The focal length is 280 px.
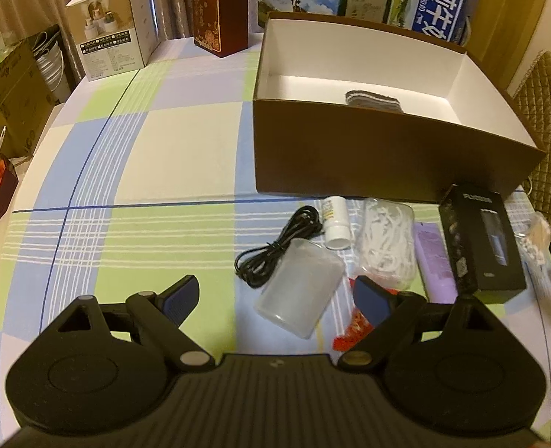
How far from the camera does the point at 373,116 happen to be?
198 millimetres

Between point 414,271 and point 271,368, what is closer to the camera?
point 271,368

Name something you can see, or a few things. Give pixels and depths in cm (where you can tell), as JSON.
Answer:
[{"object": "clear plastic cup", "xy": [302, 288]}, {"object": "dark red box", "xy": [221, 13], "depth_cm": 36.8}, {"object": "grey folded cloth", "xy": [373, 100], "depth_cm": 35.5}, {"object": "red packet", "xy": [355, 329], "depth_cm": 20.6}, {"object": "purple tube", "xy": [434, 258], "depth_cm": 24.1}, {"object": "white box", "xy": [113, 39], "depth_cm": 36.0}]

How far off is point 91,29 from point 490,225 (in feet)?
2.216

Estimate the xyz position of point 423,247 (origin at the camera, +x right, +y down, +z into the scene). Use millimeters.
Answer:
(150, 25, 253)

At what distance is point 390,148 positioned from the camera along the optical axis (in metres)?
0.226

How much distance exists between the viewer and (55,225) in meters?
0.267

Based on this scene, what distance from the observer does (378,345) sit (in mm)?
67

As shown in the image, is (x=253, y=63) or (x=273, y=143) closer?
(x=273, y=143)

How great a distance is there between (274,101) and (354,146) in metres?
0.081

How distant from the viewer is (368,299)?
0.122 m

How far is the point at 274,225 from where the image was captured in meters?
0.281

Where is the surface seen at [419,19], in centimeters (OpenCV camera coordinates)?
(28.7, -40.2, 38.4)

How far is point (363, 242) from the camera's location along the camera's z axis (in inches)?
9.77

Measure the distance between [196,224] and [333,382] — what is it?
246mm

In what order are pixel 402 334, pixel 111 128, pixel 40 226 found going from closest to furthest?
pixel 402 334 → pixel 40 226 → pixel 111 128

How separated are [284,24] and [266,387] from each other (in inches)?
16.84

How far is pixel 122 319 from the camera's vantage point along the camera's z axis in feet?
0.278
